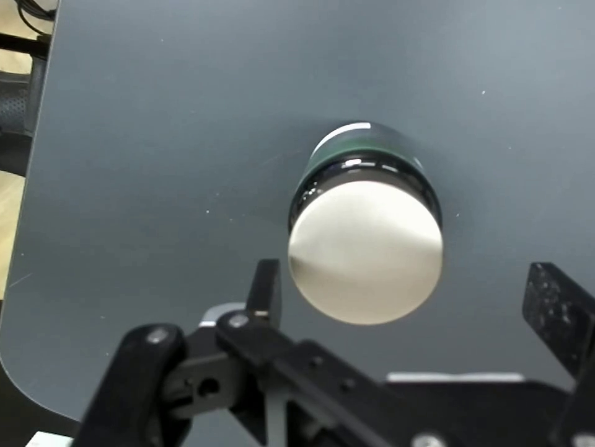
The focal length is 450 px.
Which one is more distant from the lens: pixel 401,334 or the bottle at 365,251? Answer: pixel 401,334
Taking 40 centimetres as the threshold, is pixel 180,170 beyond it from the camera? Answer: no
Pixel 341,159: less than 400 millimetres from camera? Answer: yes
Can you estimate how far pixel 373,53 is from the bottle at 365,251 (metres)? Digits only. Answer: 0.139
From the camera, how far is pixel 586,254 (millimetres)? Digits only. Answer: 276
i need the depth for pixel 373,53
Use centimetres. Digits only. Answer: 24.9
